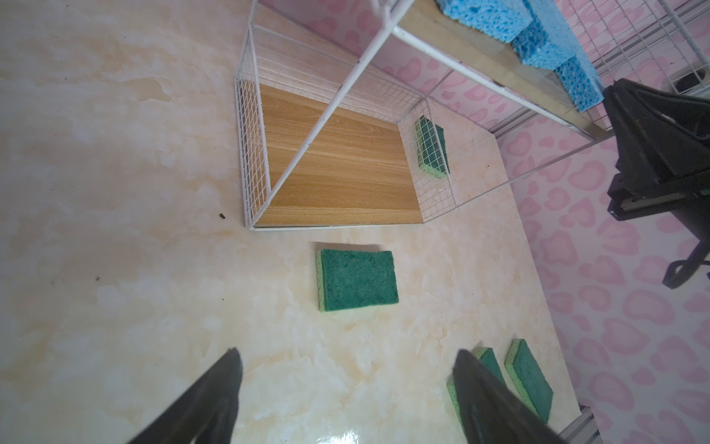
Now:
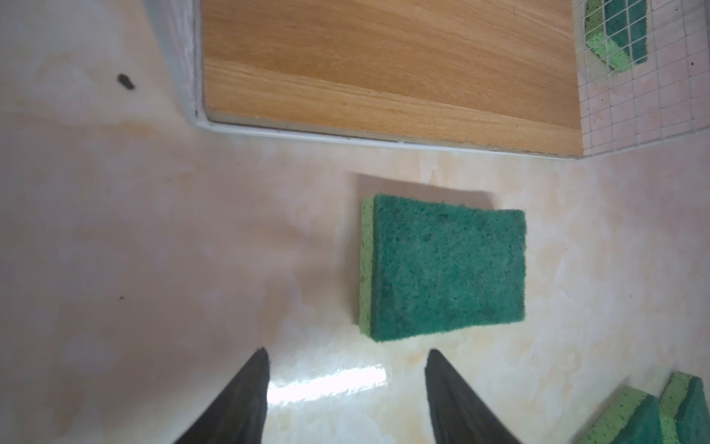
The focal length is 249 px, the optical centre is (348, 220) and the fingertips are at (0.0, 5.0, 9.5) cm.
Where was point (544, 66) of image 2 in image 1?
[395, 184]
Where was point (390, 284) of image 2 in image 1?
[331, 286]
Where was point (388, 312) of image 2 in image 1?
[331, 297]
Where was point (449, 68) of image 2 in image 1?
[348, 193]
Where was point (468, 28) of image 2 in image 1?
[355, 175]
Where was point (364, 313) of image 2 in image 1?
[321, 302]
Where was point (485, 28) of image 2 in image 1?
[363, 173]
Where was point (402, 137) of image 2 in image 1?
[331, 224]
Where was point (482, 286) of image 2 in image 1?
[374, 286]
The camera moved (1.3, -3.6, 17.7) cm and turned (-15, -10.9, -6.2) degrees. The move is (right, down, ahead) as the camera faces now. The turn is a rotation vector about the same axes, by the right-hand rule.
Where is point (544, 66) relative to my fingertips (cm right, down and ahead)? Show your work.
Same point in image 1: (395, 184)
Lens distortion: small
Without the rotation = (395, 184) rotated by (15, 10.9, 6.2) degrees = (461, 118)
Parallax in x = 461 − 544 = -83 px
Pixels from centre = 461 − 348 = 113 px
Depth = (focal length × move right − pixels from centre × move ahead) ÷ parallax = (249 × 1.3 − 113 × 17.7) ÷ (-83) = (323.7 − 2000.1) ÷ (-83) = -1676.4 ÷ (-83) = 20.2 cm
Right of the camera ≈ 16.0 cm
Down from the camera ≈ -11.8 cm
Offset = (right, down, depth) − fingertips = (16.0, -11.8, 20.2) − (0.0, 5.0, 9.5) = (16.0, -16.8, 10.7) cm
Between the fingers? no
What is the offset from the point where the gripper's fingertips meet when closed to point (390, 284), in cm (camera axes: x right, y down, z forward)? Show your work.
Same point in image 1: (331, 286)
Lens distortion: small, but non-square pixels can throw off triangulation
Depth ≈ 12.4 cm
Right of the camera ≈ 2.1 cm
Down from the camera ≈ 3.0 cm
Offset = (right, down, depth) − fingertips = (2.1, 3.0, 12.4) − (0.0, 5.0, 9.5) = (2.1, -2.0, 2.9) cm
Between the fingers? no
